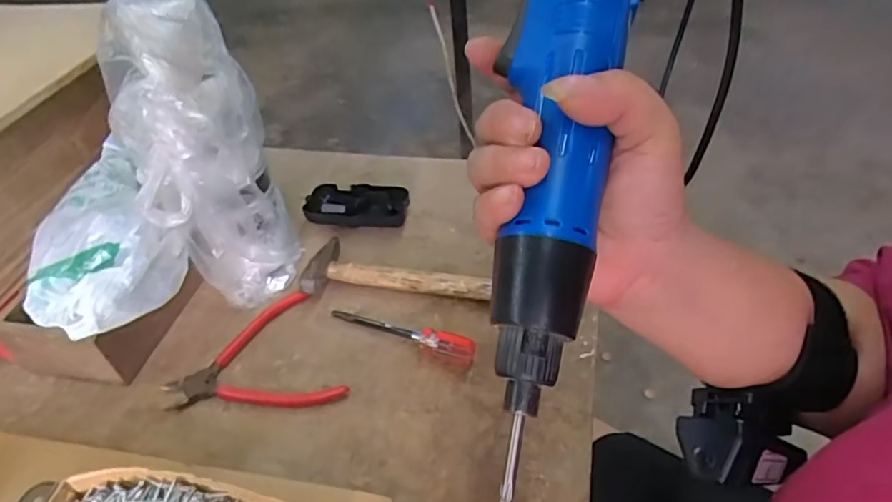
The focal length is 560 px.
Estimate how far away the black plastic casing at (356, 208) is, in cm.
60.8
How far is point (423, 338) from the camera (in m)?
0.478
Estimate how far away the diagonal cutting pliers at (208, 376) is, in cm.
47.6
